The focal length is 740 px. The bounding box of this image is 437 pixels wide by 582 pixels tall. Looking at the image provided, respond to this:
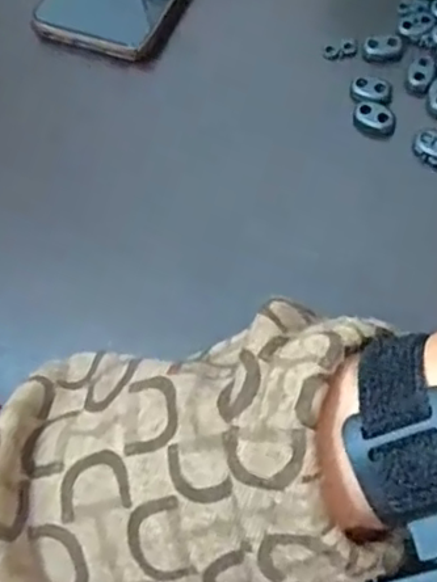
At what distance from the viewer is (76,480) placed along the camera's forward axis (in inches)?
9.87

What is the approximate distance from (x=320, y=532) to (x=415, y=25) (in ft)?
0.90

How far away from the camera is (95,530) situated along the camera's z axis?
0.809 ft

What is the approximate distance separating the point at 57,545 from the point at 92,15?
0.906ft

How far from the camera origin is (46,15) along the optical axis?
15.84 inches

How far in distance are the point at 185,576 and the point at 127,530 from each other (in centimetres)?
2.2

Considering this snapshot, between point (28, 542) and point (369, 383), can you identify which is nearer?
point (369, 383)

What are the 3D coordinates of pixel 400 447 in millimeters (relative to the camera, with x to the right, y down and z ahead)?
(51, 43, 207)

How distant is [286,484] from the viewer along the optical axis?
21.0 centimetres

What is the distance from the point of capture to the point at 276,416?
0.713 ft

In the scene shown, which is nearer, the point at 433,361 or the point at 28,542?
the point at 433,361

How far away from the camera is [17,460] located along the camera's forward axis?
0.854 ft

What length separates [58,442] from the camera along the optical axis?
0.26 metres

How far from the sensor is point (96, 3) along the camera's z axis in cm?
40.3

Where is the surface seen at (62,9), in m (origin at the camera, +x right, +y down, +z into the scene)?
(-0.087, -0.156, 0.404)

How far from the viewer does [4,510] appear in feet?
0.82

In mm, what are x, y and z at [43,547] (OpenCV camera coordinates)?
(-53, 78, 251)

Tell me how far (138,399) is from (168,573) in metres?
0.05

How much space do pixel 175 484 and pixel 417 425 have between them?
79mm

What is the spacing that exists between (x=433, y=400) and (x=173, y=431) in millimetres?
85
